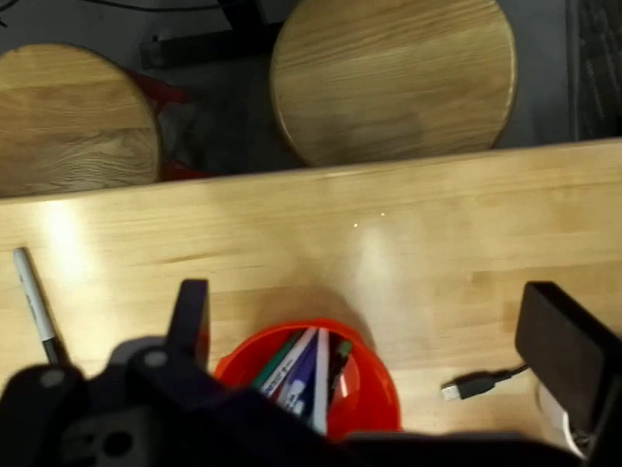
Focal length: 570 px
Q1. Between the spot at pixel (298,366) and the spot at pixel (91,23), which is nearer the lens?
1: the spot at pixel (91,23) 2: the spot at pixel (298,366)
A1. 2: the spot at pixel (298,366)

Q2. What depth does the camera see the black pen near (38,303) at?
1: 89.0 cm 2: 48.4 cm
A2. 2: 48.4 cm

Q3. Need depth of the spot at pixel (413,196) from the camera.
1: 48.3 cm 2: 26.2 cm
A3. 1: 48.3 cm

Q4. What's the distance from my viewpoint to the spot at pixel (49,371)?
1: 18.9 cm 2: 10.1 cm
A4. 2: 10.1 cm

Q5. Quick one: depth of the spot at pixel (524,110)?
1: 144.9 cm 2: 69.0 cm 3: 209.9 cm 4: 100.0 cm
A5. 1: 144.9 cm

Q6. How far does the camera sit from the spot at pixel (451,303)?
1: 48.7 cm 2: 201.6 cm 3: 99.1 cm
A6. 1: 48.7 cm

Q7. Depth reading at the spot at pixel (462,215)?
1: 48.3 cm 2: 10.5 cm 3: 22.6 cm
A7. 1: 48.3 cm

